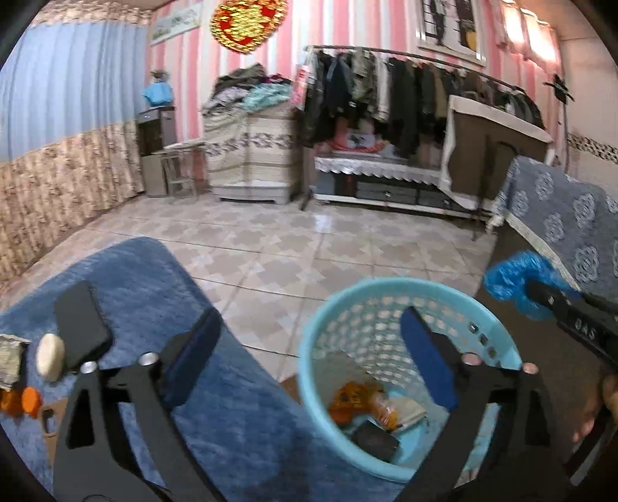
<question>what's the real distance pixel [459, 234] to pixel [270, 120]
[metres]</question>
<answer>1.70 m</answer>
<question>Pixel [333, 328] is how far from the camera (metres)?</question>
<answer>0.27 m</answer>
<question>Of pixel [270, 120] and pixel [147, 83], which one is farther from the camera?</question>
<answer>Pixel [147, 83]</answer>
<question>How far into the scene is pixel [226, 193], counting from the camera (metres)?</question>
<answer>2.00 m</answer>
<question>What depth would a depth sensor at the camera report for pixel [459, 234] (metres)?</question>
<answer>1.58 m</answer>
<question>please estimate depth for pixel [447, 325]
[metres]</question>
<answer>0.28 m</answer>
